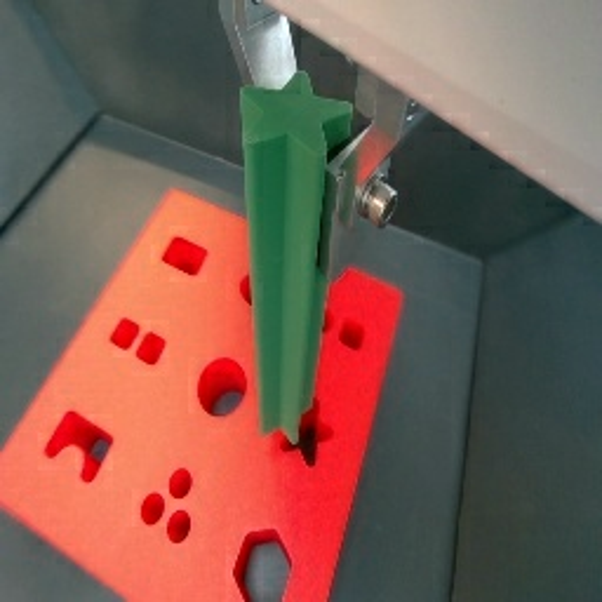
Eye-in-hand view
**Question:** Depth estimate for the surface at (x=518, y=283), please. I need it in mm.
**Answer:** The depth is 338 millimetres.

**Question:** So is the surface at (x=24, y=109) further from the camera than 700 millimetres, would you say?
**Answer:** no

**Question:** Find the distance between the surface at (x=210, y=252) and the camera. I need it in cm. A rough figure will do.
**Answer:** The depth is 32 centimetres.

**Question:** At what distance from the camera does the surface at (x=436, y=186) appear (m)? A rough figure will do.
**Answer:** Approximately 0.37 metres.

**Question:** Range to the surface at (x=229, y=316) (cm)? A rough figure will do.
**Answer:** 30 centimetres from the camera.

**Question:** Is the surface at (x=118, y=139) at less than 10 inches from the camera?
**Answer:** no

